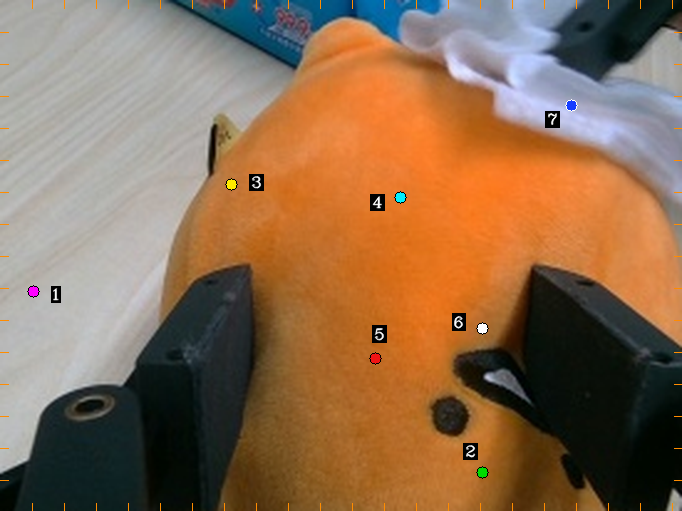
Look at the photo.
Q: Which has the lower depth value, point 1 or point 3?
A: Comparing point 1 with point 3, the nearer to the camera is point 3.
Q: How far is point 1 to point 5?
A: A string stretched from point 1 to point 5 would measure 0.141 m.
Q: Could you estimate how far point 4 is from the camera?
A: The depth of point 4 is 0.096 m.
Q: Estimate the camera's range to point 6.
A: The estimated depth of point 6 from the camera is 0.092 m.
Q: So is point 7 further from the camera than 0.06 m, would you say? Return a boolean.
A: true
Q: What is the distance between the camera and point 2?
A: Relative to the camera, point 2 sits at a depth of 0.085 m.
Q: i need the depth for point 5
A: From the viewpoint of this photo, point 5 is 0.089 m away.
